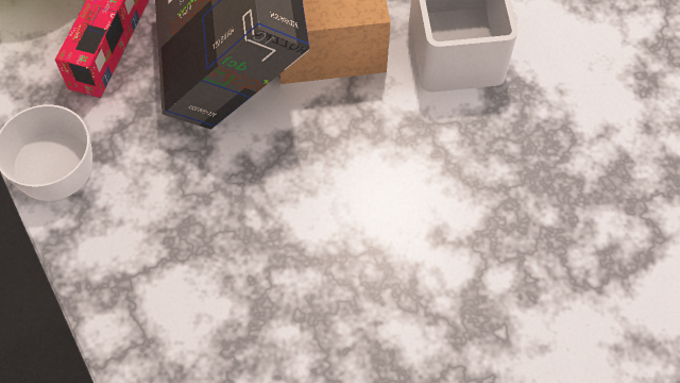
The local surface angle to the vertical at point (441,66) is 0 degrees.
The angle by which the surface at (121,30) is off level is 90 degrees.
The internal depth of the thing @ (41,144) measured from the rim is 1 inch.
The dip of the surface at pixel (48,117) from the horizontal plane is 82 degrees.
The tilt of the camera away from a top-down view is 27 degrees.
